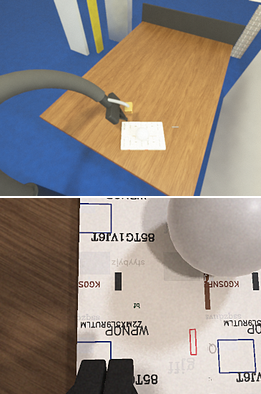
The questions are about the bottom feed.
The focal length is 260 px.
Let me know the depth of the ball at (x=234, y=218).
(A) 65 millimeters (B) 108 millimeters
(B) 108 millimeters

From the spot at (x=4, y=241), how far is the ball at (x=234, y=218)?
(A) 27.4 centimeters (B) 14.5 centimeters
(B) 14.5 centimeters

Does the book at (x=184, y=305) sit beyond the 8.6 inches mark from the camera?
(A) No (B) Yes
(A) No

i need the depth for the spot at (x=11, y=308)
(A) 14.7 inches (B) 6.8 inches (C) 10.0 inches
(B) 6.8 inches

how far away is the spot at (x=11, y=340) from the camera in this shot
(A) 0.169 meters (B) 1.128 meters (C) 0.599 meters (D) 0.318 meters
(A) 0.169 meters

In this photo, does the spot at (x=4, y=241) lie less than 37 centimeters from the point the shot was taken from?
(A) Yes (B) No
(A) Yes

